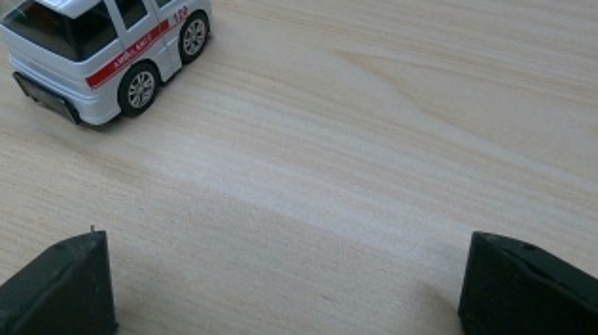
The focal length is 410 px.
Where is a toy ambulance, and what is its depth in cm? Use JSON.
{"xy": [99, 48], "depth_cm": 11.0}
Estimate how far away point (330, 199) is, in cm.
11.6
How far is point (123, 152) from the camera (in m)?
0.125
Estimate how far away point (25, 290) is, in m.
0.062
